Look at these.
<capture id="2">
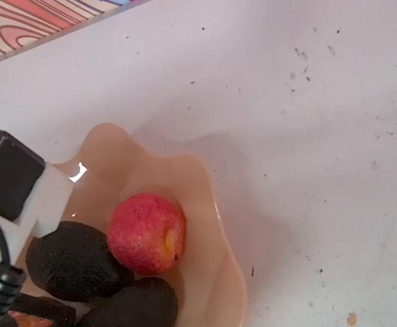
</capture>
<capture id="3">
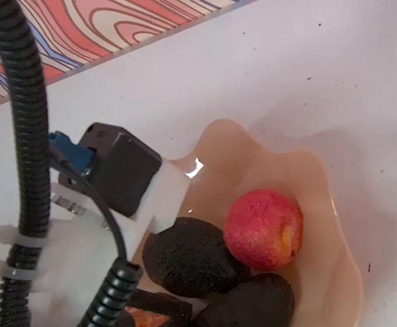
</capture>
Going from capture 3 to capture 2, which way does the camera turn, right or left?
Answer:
right
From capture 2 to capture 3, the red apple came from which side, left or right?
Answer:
left
